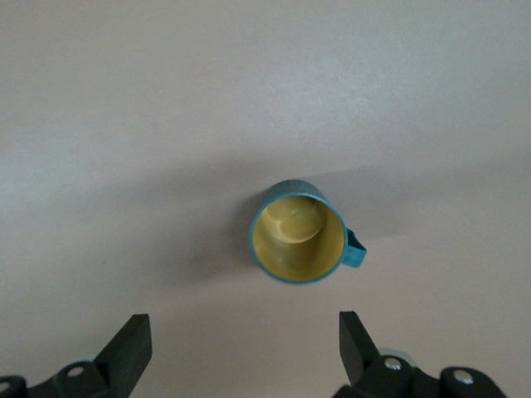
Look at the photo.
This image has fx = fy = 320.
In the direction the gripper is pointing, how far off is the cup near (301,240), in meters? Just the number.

0.201

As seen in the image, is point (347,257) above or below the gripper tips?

above

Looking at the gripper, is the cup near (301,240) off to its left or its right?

right

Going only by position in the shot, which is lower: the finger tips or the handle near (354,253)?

the finger tips

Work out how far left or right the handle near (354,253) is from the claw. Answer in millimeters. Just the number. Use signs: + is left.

-91

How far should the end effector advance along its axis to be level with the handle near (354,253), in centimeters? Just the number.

12.7

